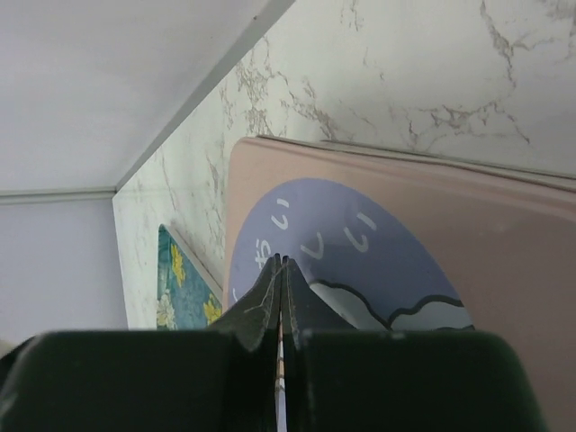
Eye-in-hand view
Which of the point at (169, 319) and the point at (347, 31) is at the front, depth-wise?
point at (347, 31)

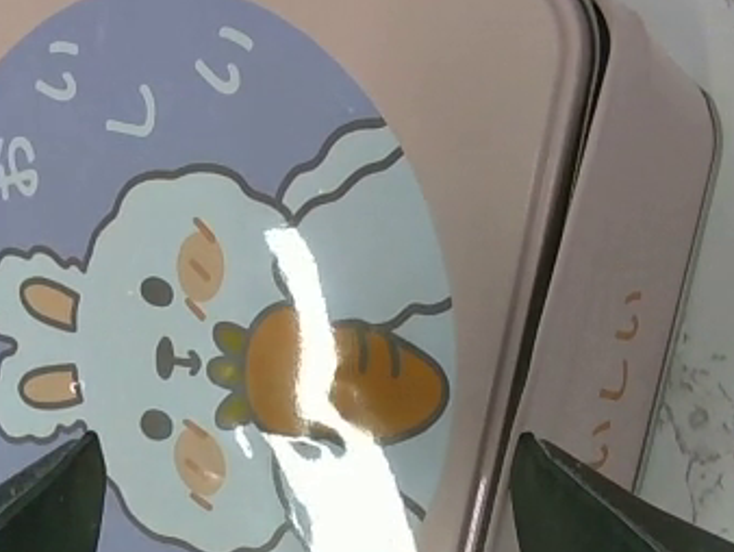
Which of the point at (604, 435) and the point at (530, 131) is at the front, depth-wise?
point at (530, 131)

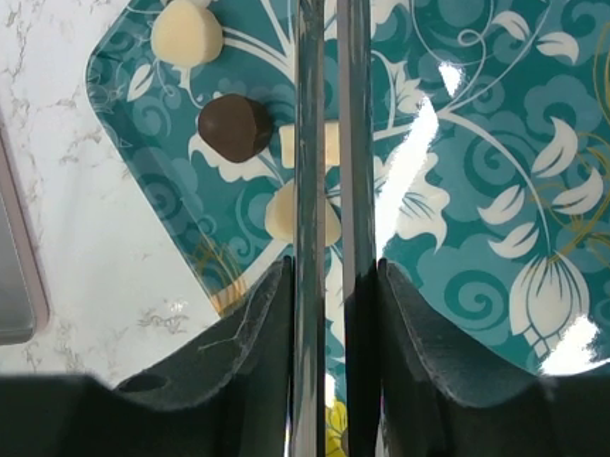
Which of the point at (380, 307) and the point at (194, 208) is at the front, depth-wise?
point at (380, 307)

